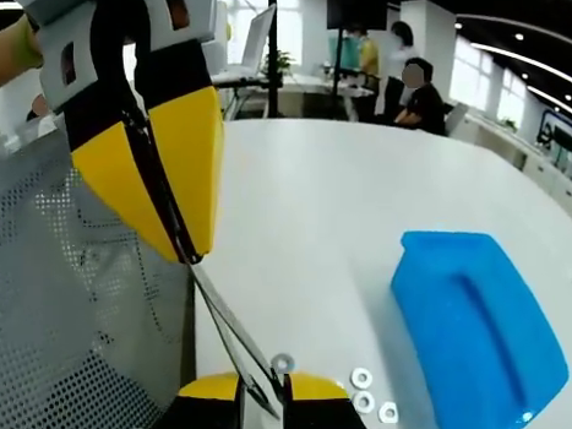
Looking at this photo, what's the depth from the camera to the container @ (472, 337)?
162 millimetres
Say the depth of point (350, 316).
184 millimetres
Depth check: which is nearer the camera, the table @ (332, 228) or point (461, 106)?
the table @ (332, 228)
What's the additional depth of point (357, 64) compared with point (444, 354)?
1406 millimetres
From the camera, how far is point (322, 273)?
220 millimetres
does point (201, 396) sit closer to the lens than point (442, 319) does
yes
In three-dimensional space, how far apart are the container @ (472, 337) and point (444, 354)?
74 millimetres
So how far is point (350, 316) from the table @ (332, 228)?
112 millimetres
